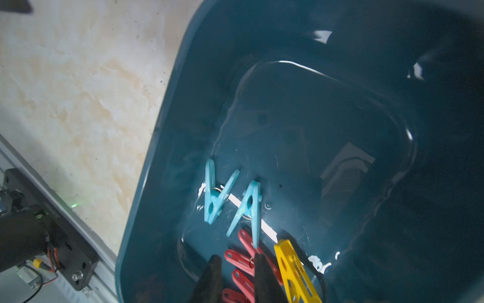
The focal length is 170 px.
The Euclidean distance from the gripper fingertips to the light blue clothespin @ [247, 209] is 54 millimetres.
